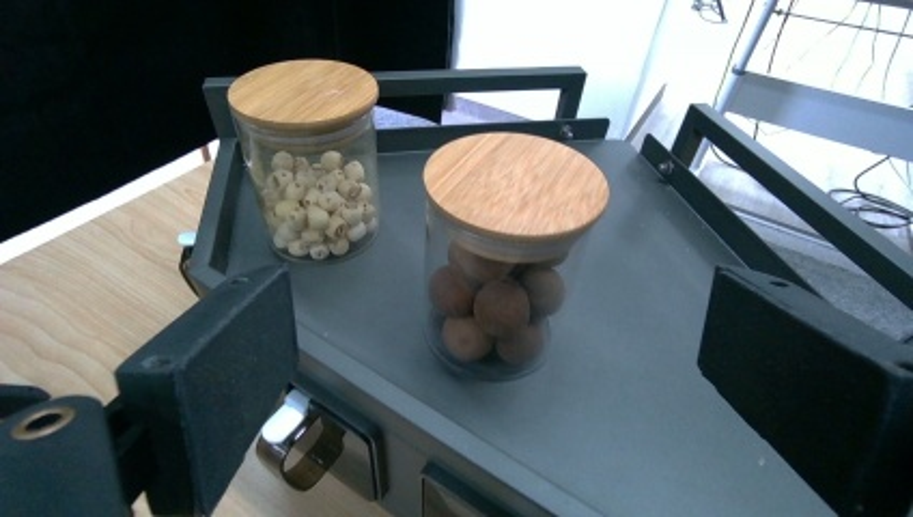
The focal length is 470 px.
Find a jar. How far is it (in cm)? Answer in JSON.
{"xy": [517, 190], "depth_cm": 15.5}
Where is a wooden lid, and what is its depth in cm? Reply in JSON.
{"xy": [306, 93], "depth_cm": 19.9}
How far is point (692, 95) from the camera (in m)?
2.29
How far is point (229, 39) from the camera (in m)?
1.24
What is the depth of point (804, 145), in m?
2.00
